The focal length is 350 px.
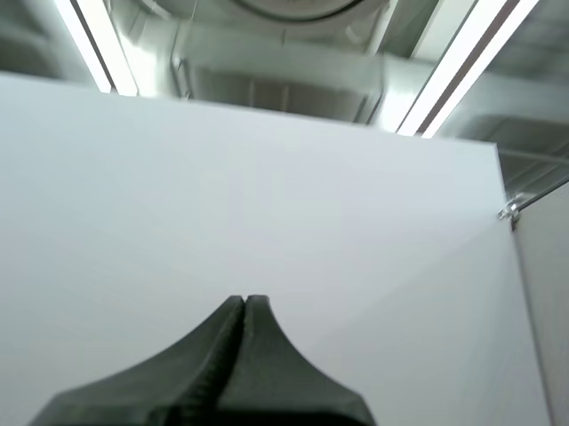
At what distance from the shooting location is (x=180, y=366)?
0.210 feet

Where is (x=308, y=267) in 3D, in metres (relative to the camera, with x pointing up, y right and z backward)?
(-0.082, 0.036, -0.555)

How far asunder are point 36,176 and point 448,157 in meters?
0.752

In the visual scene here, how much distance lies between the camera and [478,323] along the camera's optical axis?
0.545 metres

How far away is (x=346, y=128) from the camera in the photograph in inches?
27.25

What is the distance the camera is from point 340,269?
1.837ft

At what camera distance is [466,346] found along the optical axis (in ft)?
1.724

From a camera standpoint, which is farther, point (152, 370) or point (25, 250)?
point (25, 250)

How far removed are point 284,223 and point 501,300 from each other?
38.3 cm

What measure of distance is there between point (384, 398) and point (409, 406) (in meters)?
0.037

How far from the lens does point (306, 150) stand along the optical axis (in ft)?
2.162

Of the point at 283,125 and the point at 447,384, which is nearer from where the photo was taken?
the point at 447,384

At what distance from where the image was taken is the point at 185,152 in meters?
0.621

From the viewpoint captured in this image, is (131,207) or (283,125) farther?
(283,125)

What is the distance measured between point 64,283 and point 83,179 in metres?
0.176

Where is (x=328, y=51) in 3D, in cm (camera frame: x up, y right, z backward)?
(73.7, 18.5, -152.3)

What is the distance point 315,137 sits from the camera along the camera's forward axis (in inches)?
26.46

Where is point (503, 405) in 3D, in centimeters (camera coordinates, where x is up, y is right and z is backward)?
(-27.3, 31.3, -49.3)

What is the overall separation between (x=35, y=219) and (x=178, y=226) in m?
0.219

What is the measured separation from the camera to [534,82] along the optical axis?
1520 millimetres

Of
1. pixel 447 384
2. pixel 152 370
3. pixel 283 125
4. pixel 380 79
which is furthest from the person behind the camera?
pixel 380 79

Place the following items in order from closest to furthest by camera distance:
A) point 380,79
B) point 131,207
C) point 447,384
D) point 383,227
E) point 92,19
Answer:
point 447,384, point 131,207, point 383,227, point 92,19, point 380,79

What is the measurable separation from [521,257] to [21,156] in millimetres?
872
